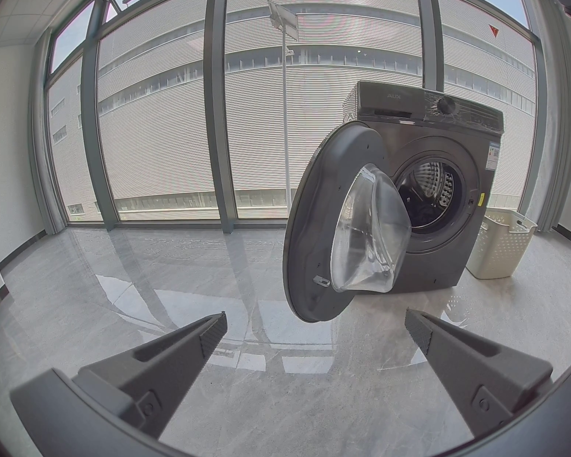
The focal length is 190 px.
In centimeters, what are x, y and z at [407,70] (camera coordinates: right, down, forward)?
(78.9, -107.6, 87.0)

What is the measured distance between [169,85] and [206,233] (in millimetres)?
1193

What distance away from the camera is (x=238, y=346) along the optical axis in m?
0.635

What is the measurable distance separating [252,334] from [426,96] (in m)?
1.017

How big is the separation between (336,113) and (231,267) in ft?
3.848

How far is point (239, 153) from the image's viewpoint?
1323 mm

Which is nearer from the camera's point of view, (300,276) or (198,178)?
(300,276)

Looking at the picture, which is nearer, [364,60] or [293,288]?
[293,288]

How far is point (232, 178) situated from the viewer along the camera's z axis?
1.421 m

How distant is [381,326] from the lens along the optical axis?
0.635 meters

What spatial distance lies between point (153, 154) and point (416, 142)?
181.7cm

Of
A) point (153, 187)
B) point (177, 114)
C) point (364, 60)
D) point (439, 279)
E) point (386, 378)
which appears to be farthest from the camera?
point (153, 187)

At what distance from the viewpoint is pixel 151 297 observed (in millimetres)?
869

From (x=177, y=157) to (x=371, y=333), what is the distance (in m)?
1.707

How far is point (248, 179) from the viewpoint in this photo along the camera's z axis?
1405mm

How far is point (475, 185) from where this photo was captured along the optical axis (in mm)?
484

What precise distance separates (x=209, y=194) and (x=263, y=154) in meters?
0.549

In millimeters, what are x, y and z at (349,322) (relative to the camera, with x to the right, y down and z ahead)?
(244, 376, 681)

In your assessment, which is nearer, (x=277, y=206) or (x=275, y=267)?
(x=275, y=267)

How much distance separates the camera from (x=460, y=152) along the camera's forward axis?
452 mm

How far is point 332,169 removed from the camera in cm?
25.1

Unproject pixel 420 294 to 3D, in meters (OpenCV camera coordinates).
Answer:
(0.621, 0.319, 0.734)

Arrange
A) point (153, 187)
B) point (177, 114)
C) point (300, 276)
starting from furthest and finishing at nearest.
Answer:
point (153, 187)
point (177, 114)
point (300, 276)
